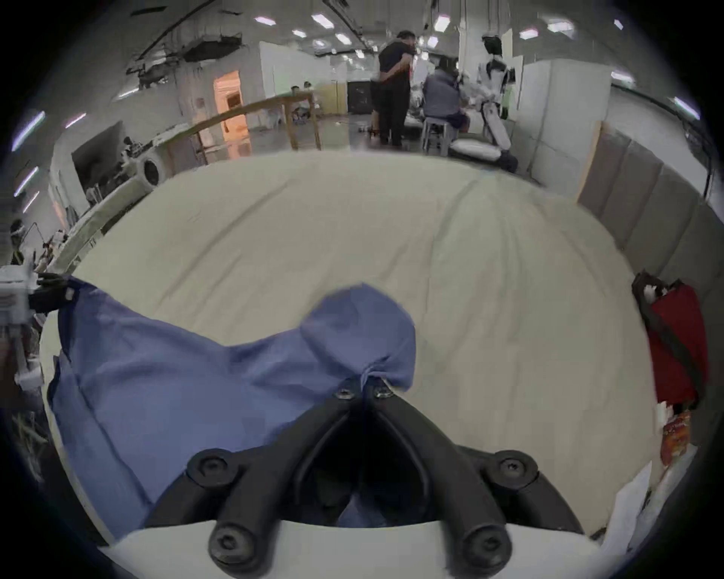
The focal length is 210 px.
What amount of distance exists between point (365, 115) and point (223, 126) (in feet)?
15.530

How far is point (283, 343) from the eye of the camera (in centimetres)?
16.2

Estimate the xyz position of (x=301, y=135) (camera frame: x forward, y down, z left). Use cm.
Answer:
(379.1, -339.2, 132.5)

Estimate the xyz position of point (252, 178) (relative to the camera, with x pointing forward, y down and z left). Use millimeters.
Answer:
(504, -318, 311)

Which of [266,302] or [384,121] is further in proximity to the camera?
[384,121]

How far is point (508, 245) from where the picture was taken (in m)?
0.284

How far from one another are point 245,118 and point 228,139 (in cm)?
95.6

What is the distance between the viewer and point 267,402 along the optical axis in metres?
0.131

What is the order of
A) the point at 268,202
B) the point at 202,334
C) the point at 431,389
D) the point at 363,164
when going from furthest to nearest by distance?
the point at 363,164, the point at 268,202, the point at 202,334, the point at 431,389

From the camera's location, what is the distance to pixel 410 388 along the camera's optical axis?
6.28 inches

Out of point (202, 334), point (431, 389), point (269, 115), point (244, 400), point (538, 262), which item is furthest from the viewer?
point (269, 115)

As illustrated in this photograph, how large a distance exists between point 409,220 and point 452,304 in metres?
0.165

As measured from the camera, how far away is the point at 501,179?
0.516 metres

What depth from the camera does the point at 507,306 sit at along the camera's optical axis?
21.0cm

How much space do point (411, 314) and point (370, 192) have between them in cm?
28.2

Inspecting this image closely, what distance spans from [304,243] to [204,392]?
0.712ft

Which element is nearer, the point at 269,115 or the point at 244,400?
the point at 244,400

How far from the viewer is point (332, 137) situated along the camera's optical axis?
10.290 feet

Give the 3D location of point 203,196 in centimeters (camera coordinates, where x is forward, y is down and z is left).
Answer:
(45.9, -26.4, 44.8)

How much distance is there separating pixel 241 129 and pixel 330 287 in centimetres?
784.0

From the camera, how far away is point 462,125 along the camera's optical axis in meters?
1.954

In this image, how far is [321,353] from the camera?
0.150 m

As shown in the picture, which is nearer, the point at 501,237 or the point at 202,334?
the point at 202,334
